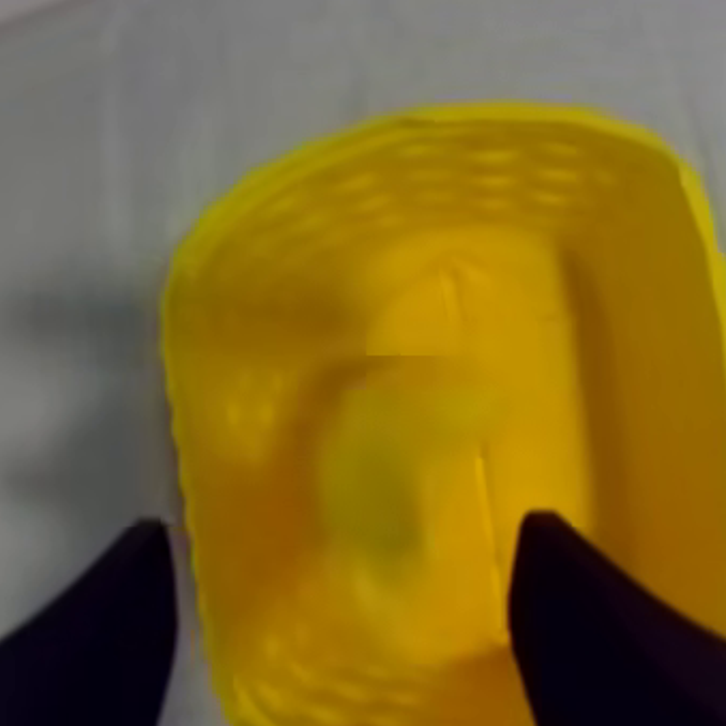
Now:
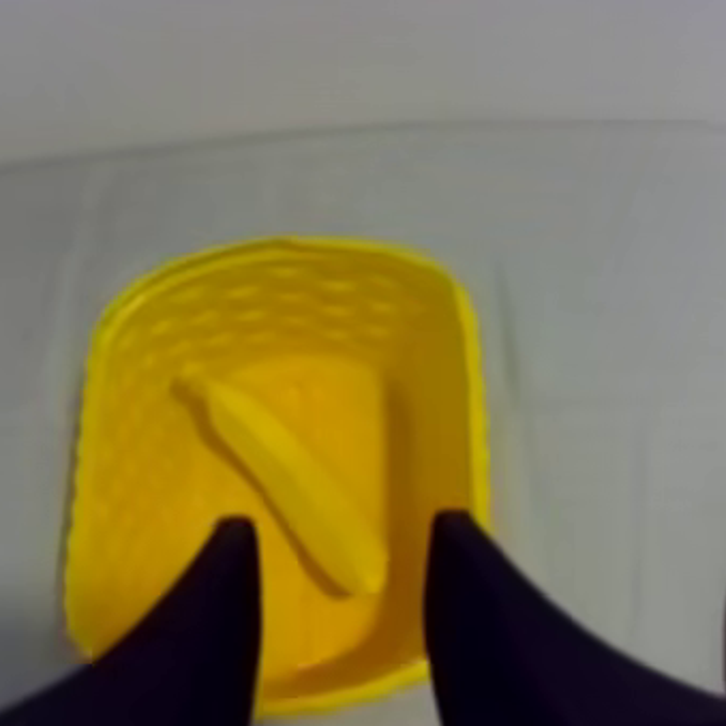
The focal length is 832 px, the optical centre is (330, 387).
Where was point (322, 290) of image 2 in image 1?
[470, 161]
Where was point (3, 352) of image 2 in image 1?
[47, 274]
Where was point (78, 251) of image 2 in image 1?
[112, 119]
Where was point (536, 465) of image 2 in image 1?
out of view
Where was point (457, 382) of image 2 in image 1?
[695, 310]
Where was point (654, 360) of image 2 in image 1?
out of view
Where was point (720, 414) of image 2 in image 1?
out of view
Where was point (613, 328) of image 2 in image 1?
out of view
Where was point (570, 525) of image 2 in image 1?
out of view
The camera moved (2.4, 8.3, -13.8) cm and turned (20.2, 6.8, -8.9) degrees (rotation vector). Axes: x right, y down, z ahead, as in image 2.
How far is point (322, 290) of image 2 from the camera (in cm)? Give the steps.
Match in image 1: (470, 161)
Lens distortion: too large to triangulate
Depth by eye: about 45.0 cm
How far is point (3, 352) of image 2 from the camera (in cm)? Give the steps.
Match in image 1: (47, 274)
Lens distortion: too large to triangulate
Depth by eye: about 53.9 cm
